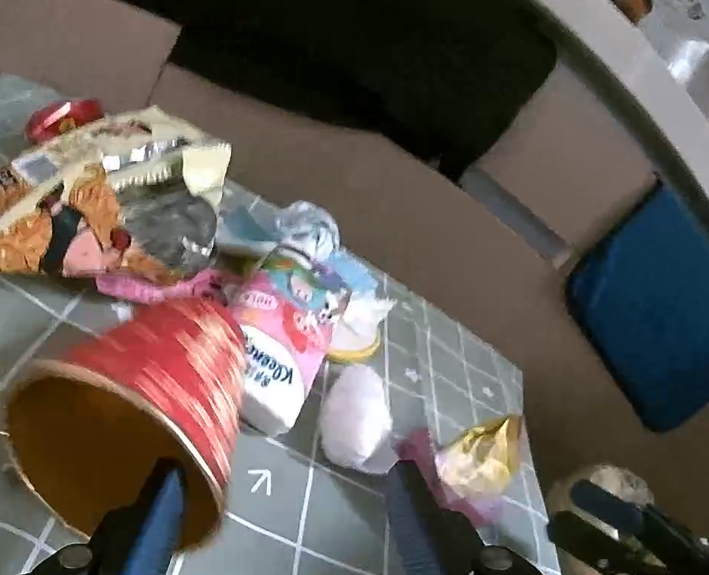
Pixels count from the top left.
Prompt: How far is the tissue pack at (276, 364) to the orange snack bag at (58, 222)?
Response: approximately 11 cm

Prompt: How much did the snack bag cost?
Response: I can't tell the snack bag's price from the photo.

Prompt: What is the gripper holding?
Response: Nothing clearly held; a finger overlaps the cup's opening

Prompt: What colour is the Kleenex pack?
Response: The Kleenex pack is mostly pink and white.

